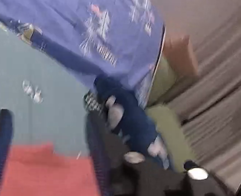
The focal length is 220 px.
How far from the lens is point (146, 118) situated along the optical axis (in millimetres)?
602

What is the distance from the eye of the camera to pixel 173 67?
172.6cm

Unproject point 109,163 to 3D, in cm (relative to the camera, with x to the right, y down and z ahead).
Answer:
(-0.3, 2.6, 8.8)

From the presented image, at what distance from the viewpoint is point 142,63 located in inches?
53.85

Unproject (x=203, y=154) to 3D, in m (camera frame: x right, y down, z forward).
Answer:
(0.627, 0.418, 1.523)

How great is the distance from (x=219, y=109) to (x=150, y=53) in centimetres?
71.4

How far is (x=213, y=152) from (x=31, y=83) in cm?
146.4

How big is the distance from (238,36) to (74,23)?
1.570 metres

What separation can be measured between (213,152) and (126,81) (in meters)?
0.880

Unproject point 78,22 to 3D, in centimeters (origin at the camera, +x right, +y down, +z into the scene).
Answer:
(-16.4, -30.5, 85.5)

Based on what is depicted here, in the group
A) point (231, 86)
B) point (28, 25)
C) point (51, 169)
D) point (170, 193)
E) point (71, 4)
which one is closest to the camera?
point (170, 193)

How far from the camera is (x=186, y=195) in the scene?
0.081 m

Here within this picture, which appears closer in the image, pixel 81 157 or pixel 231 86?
pixel 81 157

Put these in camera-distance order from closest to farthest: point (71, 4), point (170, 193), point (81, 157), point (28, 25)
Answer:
1. point (170, 193)
2. point (81, 157)
3. point (28, 25)
4. point (71, 4)

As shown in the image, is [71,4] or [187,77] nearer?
[71,4]

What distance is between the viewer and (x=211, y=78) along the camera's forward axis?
175.8 centimetres

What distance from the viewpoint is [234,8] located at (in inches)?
69.95

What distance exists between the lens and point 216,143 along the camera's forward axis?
4.939 feet

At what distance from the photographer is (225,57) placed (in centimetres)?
174.7

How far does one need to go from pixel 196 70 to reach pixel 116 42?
909 mm

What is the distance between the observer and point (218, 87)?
169.6cm

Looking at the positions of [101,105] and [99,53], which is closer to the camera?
[101,105]

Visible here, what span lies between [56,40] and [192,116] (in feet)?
4.422
